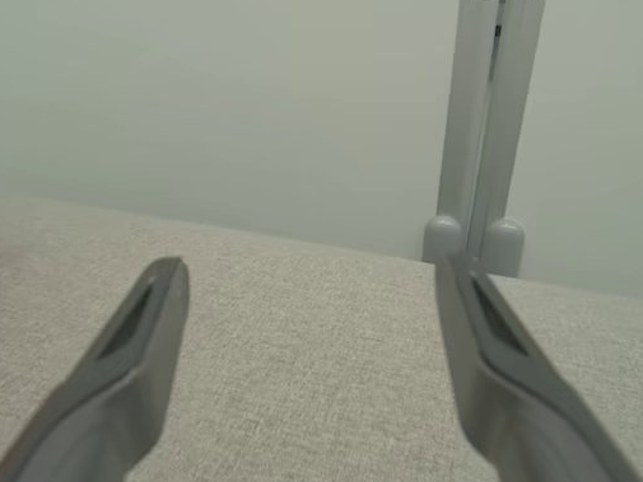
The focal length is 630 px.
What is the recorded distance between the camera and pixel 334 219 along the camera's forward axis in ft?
2.17

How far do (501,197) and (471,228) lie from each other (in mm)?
43

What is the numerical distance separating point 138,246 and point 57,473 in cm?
27.2

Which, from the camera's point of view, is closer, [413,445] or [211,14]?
[413,445]

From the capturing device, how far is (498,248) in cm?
63.3

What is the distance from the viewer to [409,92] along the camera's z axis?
1.906 ft

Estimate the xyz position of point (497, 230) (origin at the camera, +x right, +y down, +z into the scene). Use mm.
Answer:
(172, -10, 625)

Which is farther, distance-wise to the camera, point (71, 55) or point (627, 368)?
point (71, 55)

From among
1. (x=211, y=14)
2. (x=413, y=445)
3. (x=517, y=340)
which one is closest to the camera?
(x=517, y=340)

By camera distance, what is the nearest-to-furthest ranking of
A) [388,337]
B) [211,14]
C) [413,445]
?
[413,445] → [388,337] → [211,14]

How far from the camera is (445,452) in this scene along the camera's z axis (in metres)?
0.21

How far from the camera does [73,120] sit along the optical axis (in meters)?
0.67

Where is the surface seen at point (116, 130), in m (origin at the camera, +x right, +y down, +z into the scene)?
(-0.223, -0.120, 0.668)

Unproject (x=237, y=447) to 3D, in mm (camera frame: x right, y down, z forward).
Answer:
(-30, 73, 221)

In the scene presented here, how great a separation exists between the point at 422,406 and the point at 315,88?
421 millimetres

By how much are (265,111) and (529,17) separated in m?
0.25

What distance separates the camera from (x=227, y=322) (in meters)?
0.28

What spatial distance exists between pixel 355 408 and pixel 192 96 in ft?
1.54

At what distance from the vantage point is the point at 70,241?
335 millimetres

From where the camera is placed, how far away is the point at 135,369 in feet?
0.28

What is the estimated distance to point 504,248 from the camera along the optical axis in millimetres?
632

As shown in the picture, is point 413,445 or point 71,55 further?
point 71,55

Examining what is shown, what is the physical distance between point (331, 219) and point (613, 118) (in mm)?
279
